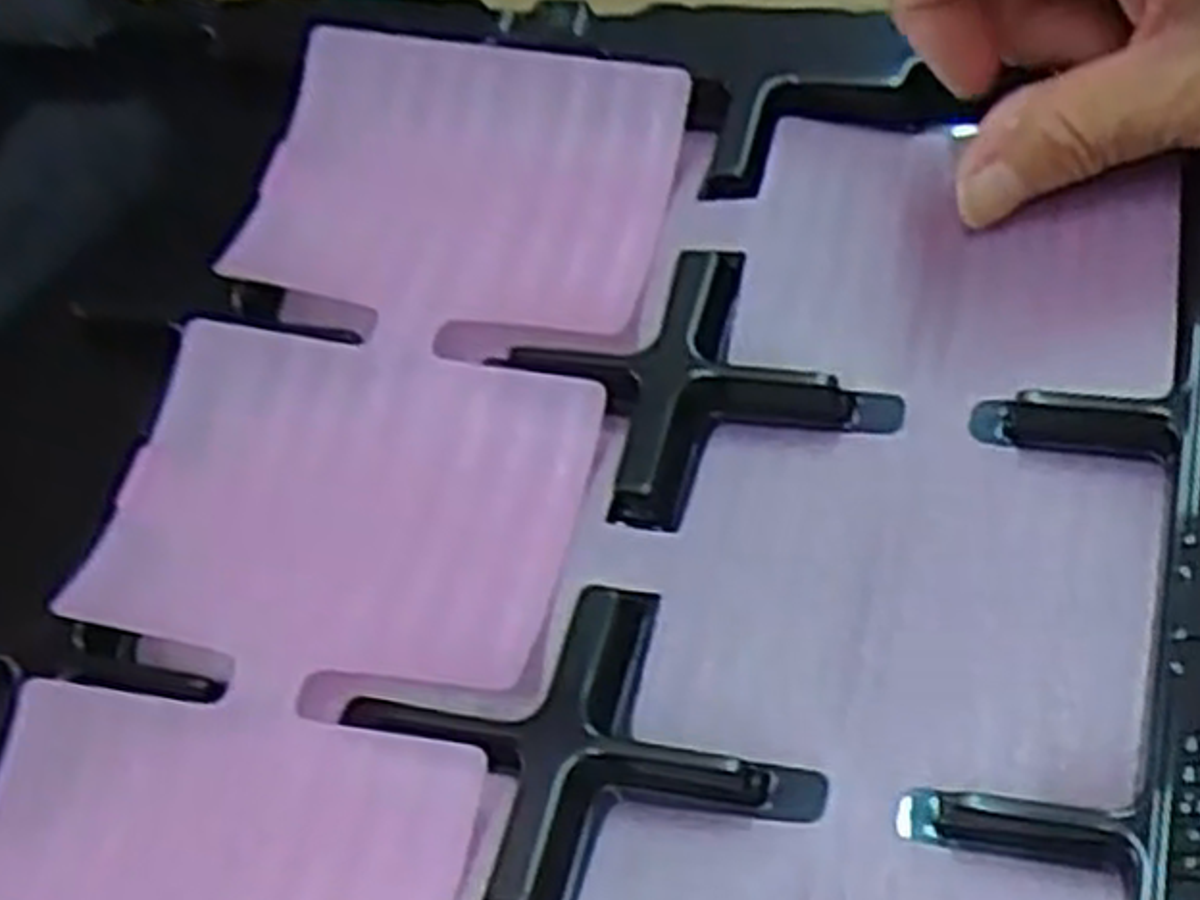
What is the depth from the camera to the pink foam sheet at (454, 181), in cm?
31.8
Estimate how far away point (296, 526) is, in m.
0.281
